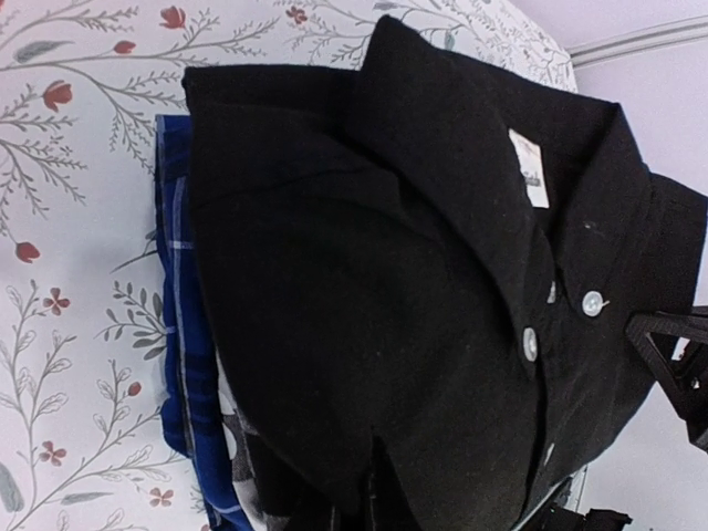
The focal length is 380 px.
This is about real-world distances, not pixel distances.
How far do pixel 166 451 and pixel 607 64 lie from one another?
79.8cm

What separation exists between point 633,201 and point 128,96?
255 millimetres

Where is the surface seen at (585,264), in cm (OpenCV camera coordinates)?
(10.2, 0.2, 14.1)

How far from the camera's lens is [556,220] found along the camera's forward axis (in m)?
0.14

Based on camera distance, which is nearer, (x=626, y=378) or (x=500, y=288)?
(x=500, y=288)

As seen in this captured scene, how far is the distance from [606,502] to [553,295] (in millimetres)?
759

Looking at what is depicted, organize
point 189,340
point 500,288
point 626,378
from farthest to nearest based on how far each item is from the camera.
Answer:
point 626,378
point 189,340
point 500,288

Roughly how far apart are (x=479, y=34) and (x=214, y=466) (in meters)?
0.42

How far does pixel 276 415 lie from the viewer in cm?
7.2

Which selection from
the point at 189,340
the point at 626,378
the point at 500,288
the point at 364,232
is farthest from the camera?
the point at 626,378

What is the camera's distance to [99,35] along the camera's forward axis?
137 millimetres

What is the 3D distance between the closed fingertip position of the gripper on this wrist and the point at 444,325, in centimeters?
4.3

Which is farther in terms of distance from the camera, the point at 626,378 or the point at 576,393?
the point at 626,378

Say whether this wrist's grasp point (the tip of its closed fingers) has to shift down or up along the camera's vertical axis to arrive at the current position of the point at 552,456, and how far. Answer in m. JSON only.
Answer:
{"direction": "down", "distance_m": 0.042}

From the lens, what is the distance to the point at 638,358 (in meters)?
0.19

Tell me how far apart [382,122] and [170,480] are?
196mm

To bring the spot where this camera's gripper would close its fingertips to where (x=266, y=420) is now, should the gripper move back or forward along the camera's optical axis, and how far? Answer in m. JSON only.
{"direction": "back", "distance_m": 0.023}

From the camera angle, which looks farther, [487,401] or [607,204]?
[607,204]

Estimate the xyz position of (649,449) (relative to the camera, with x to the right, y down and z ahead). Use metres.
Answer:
(0.551, 0.349, 0.481)

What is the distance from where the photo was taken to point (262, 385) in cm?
7.2

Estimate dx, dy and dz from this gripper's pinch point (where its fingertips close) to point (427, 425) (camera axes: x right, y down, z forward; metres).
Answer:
(0.021, -0.006, 0.004)

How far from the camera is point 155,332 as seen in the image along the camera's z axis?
0.531 ft

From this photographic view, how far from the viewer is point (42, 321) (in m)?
0.13

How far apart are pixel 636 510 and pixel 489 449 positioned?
2.472ft

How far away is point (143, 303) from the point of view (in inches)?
6.25

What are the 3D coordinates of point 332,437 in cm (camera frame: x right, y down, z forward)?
(-0.4, 3.8, 7.5)

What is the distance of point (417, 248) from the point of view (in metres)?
0.10
